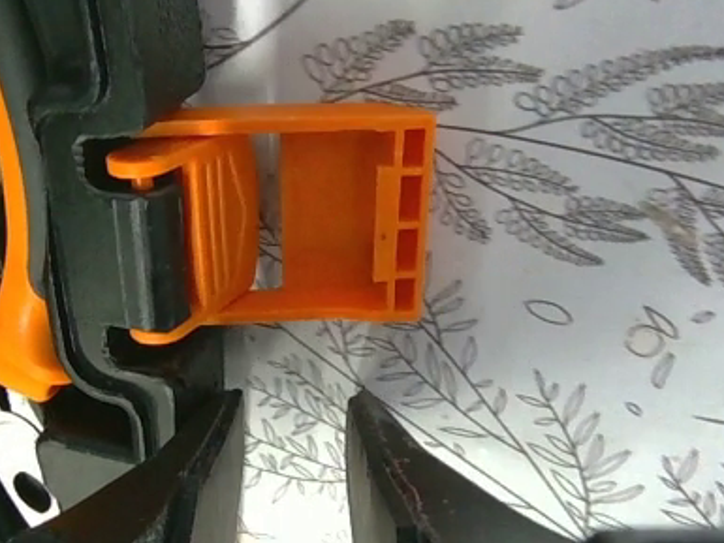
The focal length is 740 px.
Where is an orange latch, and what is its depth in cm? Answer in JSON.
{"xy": [354, 156], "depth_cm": 12.2}
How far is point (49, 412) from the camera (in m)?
0.135
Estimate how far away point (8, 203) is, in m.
0.113
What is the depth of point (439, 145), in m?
0.122
